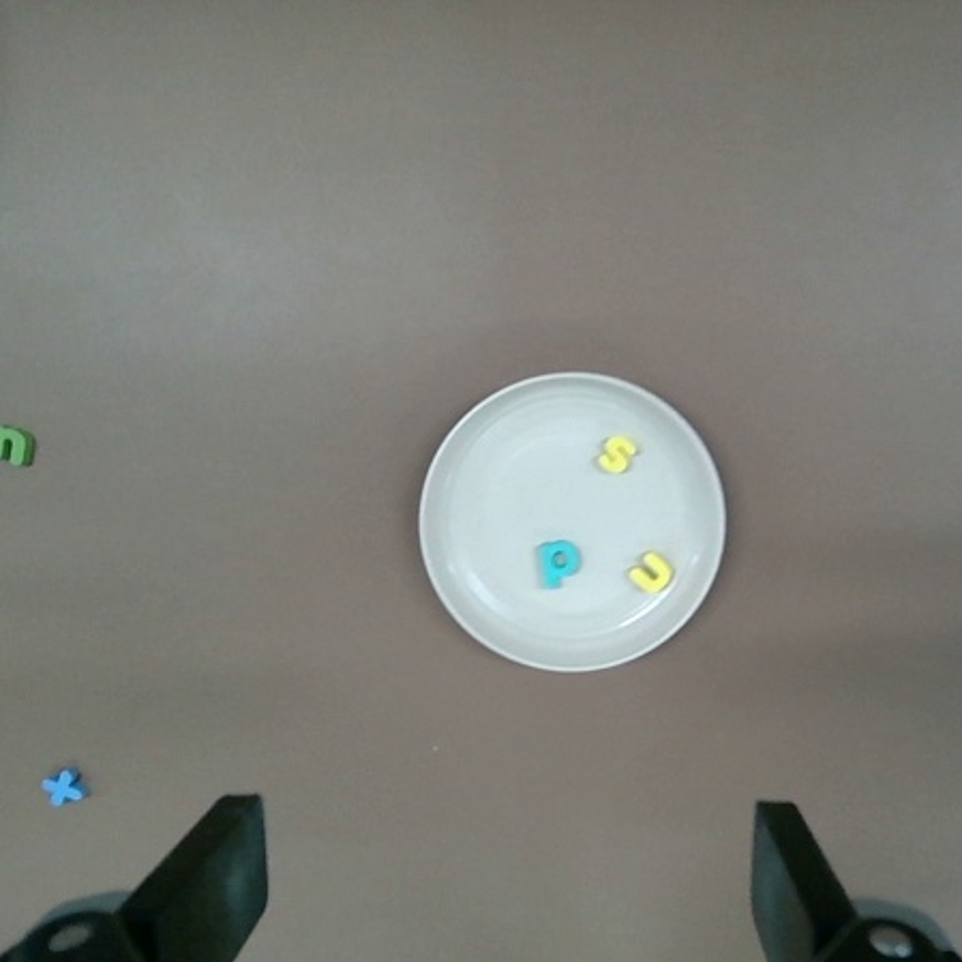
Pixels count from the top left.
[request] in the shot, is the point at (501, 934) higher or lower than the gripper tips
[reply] The point at (501, 934) is lower in the shot.
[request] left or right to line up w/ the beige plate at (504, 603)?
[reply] Left, as far as I can tell.
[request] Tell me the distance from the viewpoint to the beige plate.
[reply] 56.9 centimetres from the camera.
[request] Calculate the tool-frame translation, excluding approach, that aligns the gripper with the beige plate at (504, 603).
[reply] You'd move 3.1 centimetres to the left and 4.6 centimetres down.
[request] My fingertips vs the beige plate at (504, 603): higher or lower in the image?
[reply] In the image, the fingertips appear lower than the beige plate at (504, 603).
